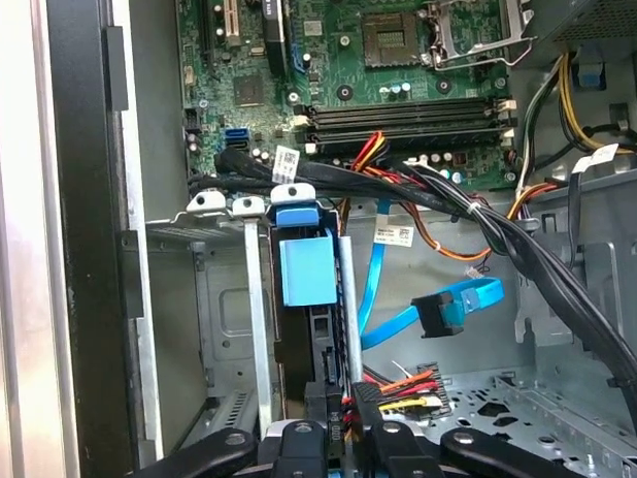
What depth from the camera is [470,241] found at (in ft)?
1.039

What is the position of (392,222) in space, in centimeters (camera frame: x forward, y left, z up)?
(26.5, -4.7, 1.1)

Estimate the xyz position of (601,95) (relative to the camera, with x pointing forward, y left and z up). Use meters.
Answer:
(0.323, -0.223, 0.113)

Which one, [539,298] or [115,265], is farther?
[539,298]

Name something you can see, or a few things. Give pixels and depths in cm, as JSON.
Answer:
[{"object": "disk", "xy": [307, 274], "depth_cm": 16.0}]

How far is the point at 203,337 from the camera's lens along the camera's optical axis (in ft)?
1.008

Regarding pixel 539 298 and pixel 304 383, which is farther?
pixel 539 298

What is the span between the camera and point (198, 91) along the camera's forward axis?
0.302 meters

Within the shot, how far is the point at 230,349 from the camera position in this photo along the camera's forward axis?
309mm

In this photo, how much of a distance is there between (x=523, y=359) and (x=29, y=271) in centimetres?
39.2

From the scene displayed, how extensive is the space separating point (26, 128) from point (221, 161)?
0.178 m

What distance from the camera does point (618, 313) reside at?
0.216m

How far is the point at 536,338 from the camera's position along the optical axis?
0.863ft

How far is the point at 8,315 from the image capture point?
30.9 centimetres

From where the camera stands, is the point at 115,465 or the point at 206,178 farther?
the point at 206,178

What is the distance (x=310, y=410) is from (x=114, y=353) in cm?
7.2

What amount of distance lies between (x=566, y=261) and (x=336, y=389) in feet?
0.555

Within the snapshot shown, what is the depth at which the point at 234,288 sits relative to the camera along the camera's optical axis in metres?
0.311
